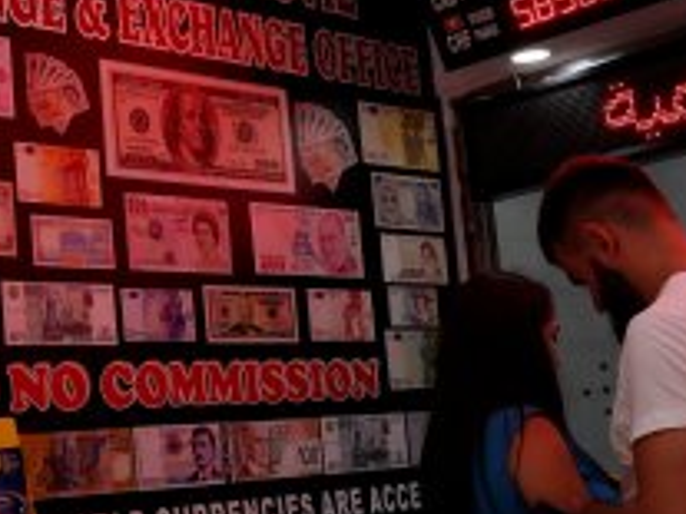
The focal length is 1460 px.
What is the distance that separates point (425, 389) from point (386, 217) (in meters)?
0.65

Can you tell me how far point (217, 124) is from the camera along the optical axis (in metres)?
4.83

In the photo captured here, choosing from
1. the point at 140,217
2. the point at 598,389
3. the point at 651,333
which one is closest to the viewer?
the point at 651,333

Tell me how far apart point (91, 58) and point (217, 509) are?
1458mm

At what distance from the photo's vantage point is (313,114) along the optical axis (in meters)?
5.19

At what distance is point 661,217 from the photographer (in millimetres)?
2876

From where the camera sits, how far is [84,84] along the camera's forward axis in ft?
14.6

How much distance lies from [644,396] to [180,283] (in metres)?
2.31

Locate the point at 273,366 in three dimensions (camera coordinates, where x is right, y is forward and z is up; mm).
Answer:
(-233, 4854, -364)

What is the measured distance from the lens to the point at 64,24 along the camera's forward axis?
14.5ft

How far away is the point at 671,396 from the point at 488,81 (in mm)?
3310

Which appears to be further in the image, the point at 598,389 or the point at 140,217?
the point at 598,389

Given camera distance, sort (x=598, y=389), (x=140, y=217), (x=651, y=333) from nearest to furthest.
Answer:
1. (x=651, y=333)
2. (x=140, y=217)
3. (x=598, y=389)

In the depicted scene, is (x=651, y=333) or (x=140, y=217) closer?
(x=651, y=333)

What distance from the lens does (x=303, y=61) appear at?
519 cm

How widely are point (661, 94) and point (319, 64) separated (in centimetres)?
118

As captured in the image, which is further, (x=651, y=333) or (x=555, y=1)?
(x=555, y=1)

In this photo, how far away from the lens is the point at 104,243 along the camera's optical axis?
4423 millimetres

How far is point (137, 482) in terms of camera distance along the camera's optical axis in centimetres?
435

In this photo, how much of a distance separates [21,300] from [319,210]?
134 cm

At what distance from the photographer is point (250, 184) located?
4911 millimetres

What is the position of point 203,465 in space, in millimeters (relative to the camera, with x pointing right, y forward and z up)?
(-437, 4551, -656)

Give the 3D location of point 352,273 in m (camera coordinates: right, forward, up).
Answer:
(0.03, 5.22, -0.06)
